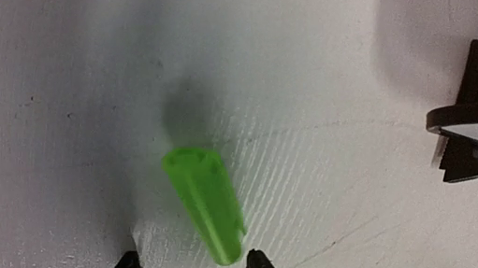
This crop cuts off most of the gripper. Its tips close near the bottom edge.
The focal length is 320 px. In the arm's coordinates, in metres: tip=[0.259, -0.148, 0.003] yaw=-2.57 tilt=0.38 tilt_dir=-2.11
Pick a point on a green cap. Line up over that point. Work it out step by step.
Green cap: pixel (204, 202)
Going straight down, the gripper lands at: (191, 248)
Error right in the image ~ 0.002 m
Error up in the image ~ 0.025 m
Image right, in the arm's axes = (cos(yaw), sin(yaw)) = (cos(-2.57), sin(-2.57)) = (-0.841, -0.541)
Image up, in the arm's axes = (-sin(yaw), cos(yaw)) = (0.541, -0.841)
Move = error right * image right + error up * image up = 0.002 * (-0.841, -0.541) + 0.025 * (0.541, -0.841) = (0.012, -0.022) m
Goal = tip + move = (0.259, -0.148) + (0.012, -0.022) = (0.271, -0.170) m
Distance to move = sqrt(0.012**2 + (-0.022)**2) = 0.025 m
Lined up already (within 0.02 m)? 0.025 >= 0.02, so no
